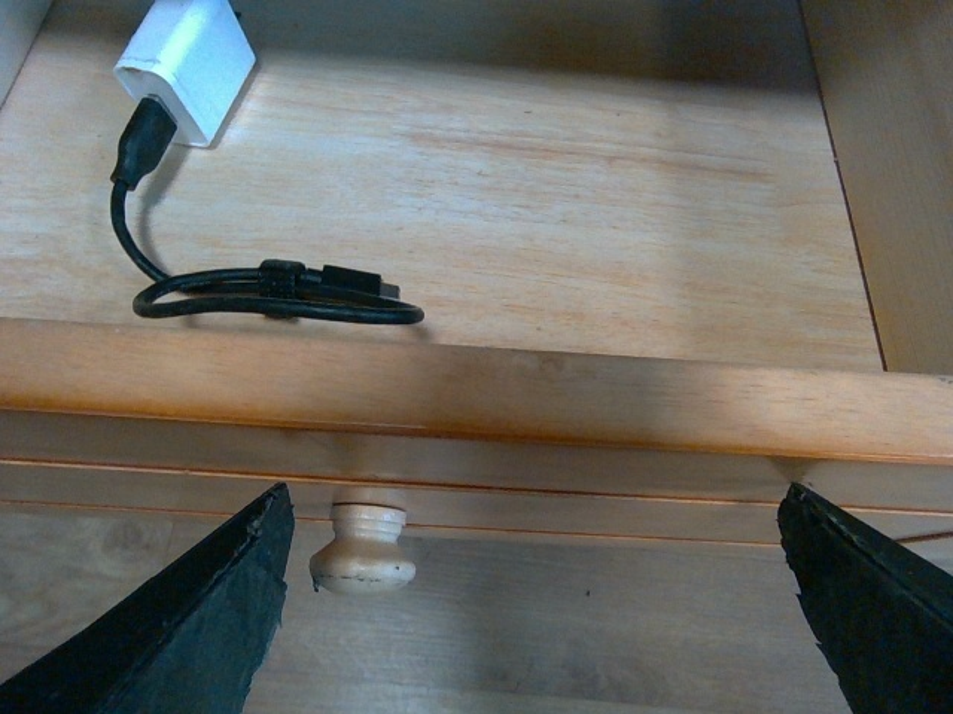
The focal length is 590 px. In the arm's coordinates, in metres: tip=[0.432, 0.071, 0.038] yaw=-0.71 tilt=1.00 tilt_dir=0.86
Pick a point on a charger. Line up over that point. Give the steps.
Charger: pixel (186, 63)
Going straight down, the gripper lands at: (524, 497)
Offset right in the image ≈ -0.111 m
Offset up in the image ≈ 0.158 m
Image right, in the arm's axes = (cos(yaw), sin(yaw)) = (cos(-0.71), sin(-0.71)) = (0.758, -0.652)
Image up, in the arm's axes = (-sin(yaw), cos(yaw)) = (0.652, 0.758)
Move = offset right × image right + offset up × image up = -0.111 × (0.758, -0.652) + 0.158 × (0.652, 0.758) = (0.019, 0.192) m
Goal = tip + move = (0.432, 0.071) + (0.019, 0.192) = (0.451, 0.263) m
Length of the move = √(0.019² + 0.192²) = 0.193 m
Already lined up (within 0.02 m)? 0.193 ≥ 0.02, so no
